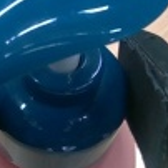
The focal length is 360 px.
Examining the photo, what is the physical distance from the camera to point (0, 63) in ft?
0.21

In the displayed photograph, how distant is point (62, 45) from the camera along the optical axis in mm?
66

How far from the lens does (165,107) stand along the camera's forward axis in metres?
0.08

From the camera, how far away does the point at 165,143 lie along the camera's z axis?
86mm

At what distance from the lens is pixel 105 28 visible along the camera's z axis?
0.07m

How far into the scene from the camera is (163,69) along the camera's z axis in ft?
0.29

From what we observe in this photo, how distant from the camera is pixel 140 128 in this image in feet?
0.32

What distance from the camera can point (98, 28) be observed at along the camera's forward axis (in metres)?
0.07

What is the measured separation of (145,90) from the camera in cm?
9.2
